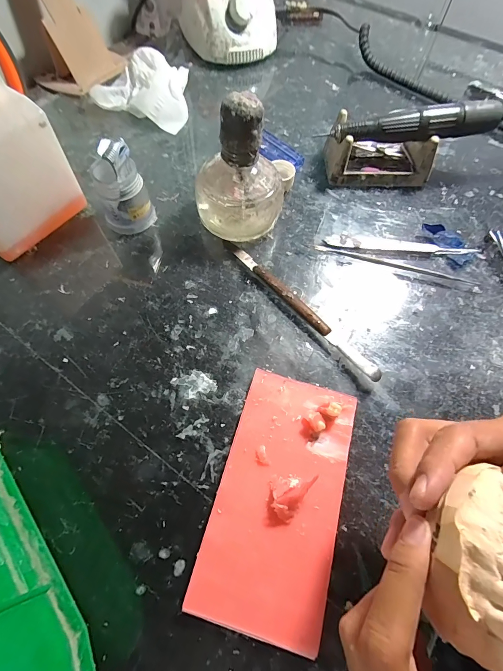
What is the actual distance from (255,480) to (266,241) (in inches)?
7.93

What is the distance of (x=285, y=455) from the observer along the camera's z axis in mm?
219

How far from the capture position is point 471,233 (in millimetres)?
313

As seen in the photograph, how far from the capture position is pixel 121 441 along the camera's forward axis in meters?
0.225

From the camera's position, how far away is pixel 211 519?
0.659 ft

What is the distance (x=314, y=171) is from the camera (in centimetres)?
34.7

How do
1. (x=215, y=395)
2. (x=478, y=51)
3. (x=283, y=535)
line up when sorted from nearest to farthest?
(x=283, y=535) → (x=215, y=395) → (x=478, y=51)

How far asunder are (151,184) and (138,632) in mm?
351

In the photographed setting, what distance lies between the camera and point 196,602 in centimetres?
18.3

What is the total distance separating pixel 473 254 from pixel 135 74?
0.408 meters

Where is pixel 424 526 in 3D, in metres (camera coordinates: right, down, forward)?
(0.068, 0.075, 0.130)

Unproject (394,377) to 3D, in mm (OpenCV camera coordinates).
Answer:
(108, 32, 250)

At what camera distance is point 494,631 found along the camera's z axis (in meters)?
0.106

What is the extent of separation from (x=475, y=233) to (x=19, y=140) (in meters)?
0.388

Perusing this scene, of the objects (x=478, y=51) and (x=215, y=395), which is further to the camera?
(x=478, y=51)

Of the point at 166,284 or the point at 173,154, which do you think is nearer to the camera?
the point at 166,284

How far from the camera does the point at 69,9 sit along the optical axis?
0.372 meters

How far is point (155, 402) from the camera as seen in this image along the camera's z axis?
238mm

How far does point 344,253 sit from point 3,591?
0.311m

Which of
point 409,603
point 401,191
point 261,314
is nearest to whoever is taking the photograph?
point 409,603

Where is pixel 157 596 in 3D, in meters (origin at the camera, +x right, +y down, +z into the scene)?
(-0.054, 0.149, 0.188)

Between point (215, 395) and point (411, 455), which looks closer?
point (411, 455)

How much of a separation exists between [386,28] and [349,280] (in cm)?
46.4
